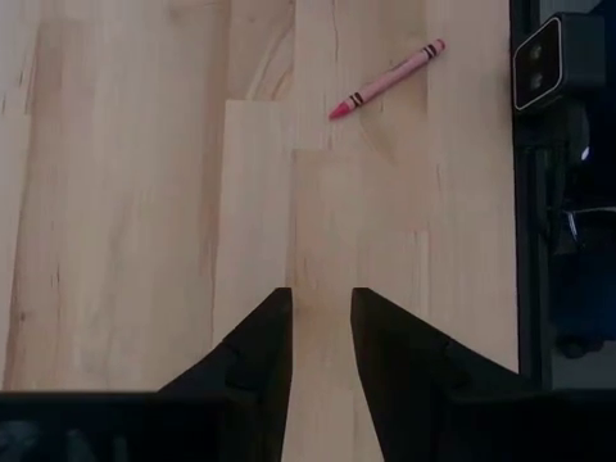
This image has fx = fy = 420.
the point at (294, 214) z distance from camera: 11.0 inches
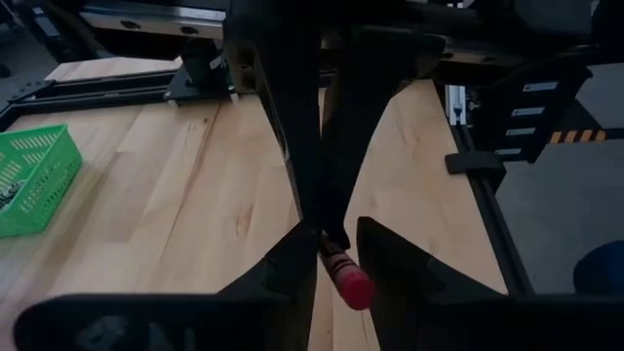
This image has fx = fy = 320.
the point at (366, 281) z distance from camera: 3.1 inches
